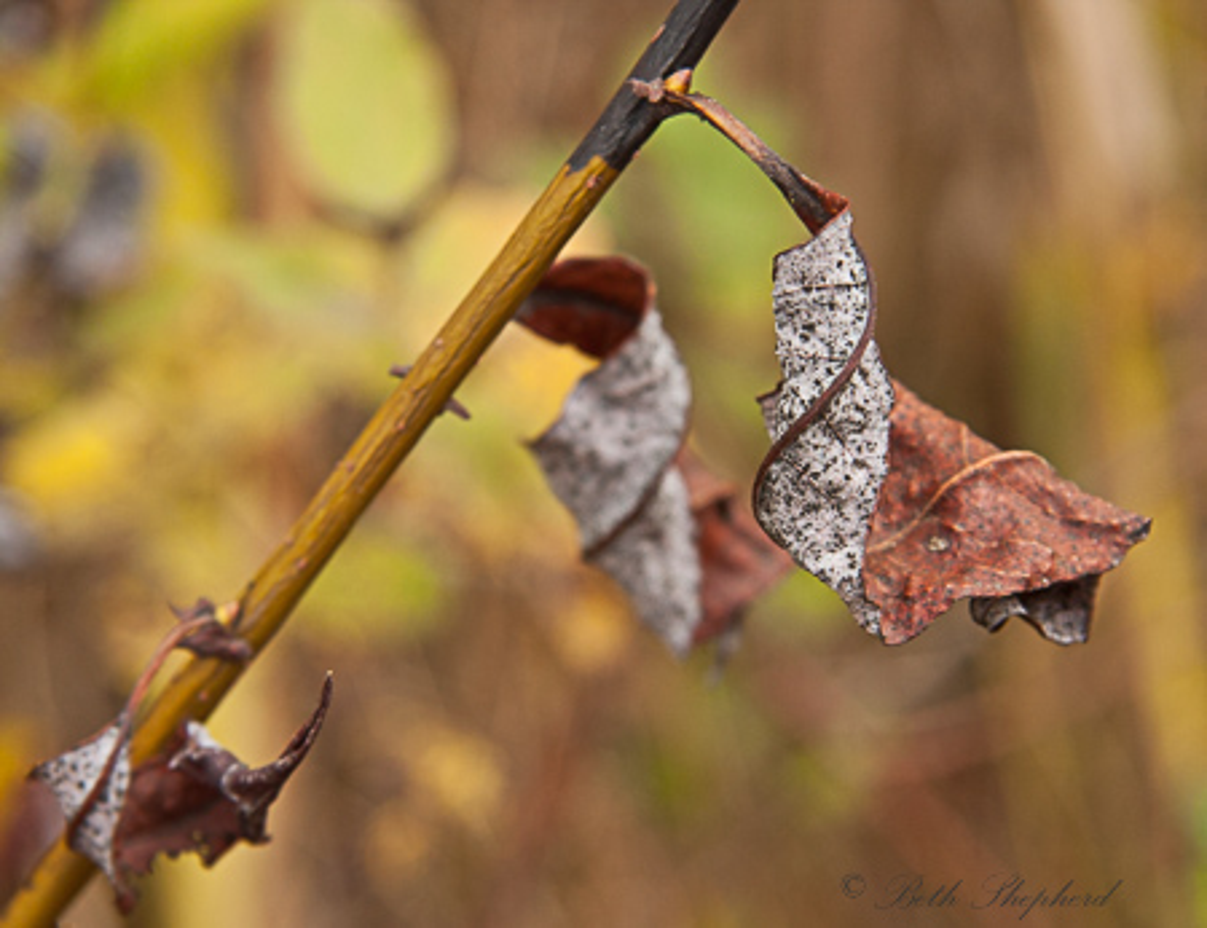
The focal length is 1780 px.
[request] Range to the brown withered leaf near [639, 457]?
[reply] That's 19.7 cm.
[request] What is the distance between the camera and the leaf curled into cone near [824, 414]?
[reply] About 16.2 cm.
